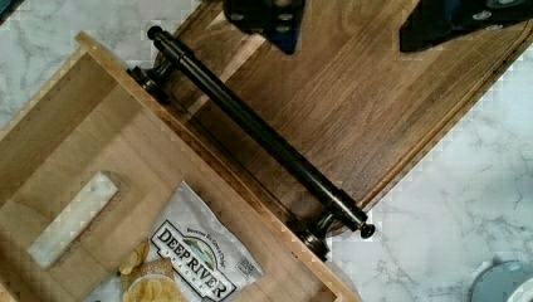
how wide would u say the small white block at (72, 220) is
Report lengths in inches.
1.2 inches
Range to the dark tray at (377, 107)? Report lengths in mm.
440 millimetres
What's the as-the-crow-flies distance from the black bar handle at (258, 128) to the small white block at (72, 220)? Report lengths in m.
0.217 metres
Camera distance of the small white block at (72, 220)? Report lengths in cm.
40.4 centimetres
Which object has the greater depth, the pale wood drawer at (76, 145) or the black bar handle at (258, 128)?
the pale wood drawer
